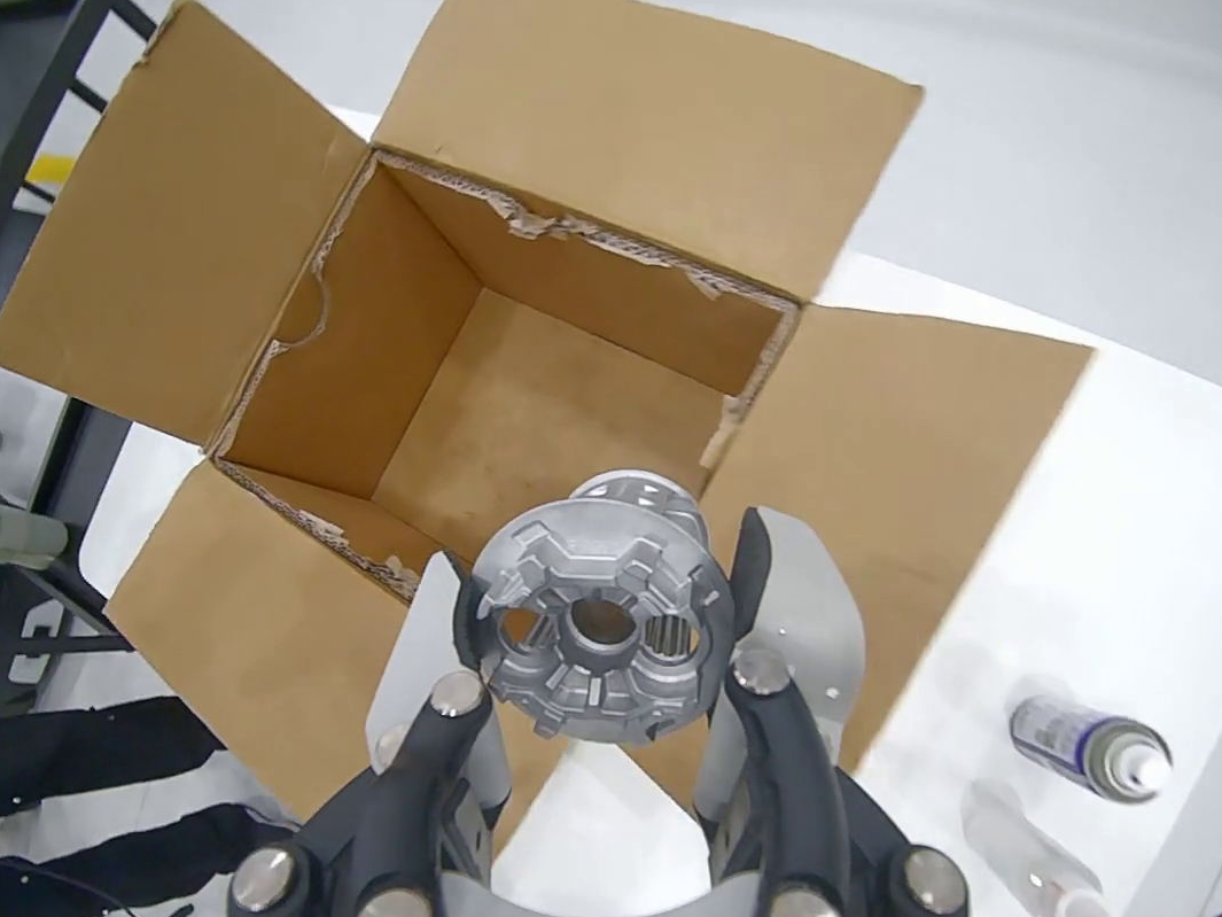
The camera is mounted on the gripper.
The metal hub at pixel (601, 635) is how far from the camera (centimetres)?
11.9 centimetres

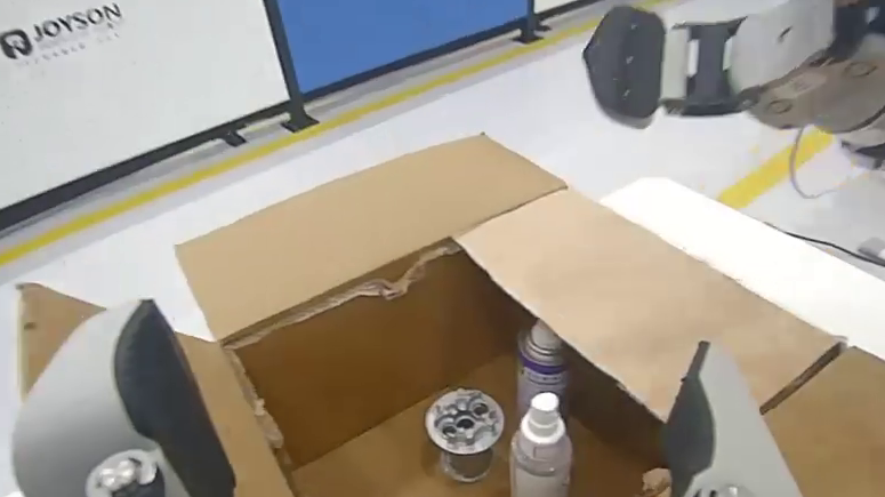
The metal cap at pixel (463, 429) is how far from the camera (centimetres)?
41.7 centimetres

